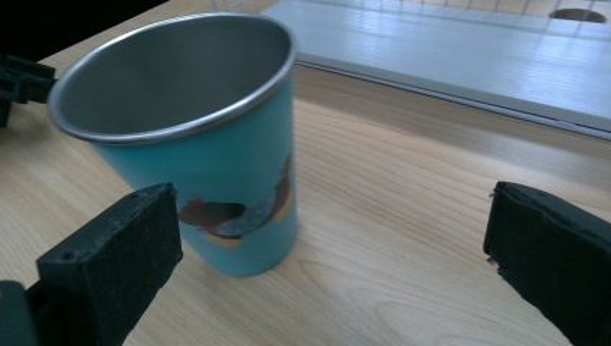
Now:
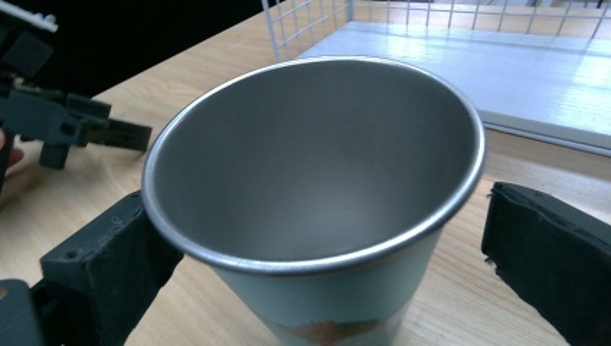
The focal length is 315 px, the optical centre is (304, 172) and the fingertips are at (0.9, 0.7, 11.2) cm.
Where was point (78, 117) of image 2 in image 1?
[16, 74]
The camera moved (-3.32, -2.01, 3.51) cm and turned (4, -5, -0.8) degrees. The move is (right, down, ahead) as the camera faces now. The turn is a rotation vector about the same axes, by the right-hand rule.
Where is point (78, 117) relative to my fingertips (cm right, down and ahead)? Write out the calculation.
Same point in image 1: (16, 74)
Lens distortion: small
Without the rotation = (16, 74) rotated by (-4, 5, 0.8) degrees = (69, 100)
Shift in y = 100 - 117 = -17 px
Pixels from centre = 100 - 172 = -72 px
Depth = (focal length * move down - pixels from centre * move ahead) / shift = (315 * (-2.01) - (-72) * 3.51) / (-17) = (-633.15 - (-252.72)) / (-17) = -380.43 / (-17) = 22.4 cm
Right of the camera: about -16.3 cm
Down from the camera: about -4.0 cm
From the fingertips = (right, down, depth) - fingertips = (-16.3, -4.0, 22.4) - (0.9, 0.7, 11.2) = (-17.2, -4.7, 11.2) cm
Between the fingers? no
